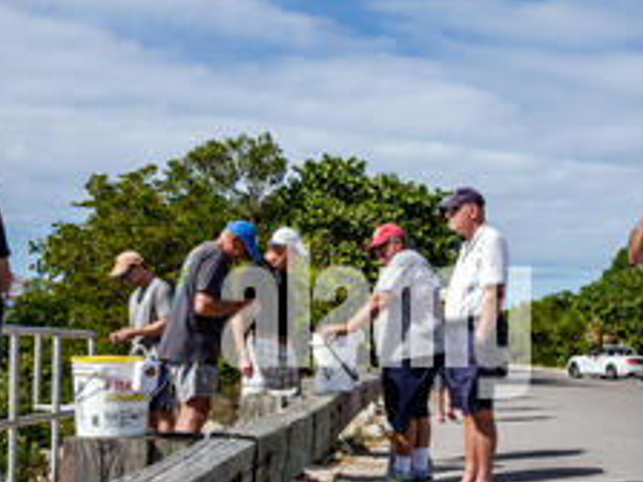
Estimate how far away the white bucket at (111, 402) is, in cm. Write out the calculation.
Opposite edges: (111, 355), (111, 438)
Actual span ≈ 31.9 cm
Apparent span = 438 − 355 = 83 px
Focal length ≈ 1050 px
Distance = focal length × actual span ÷ apparent span = 1050 × 31.9 ÷ 83 = 403.6 cm
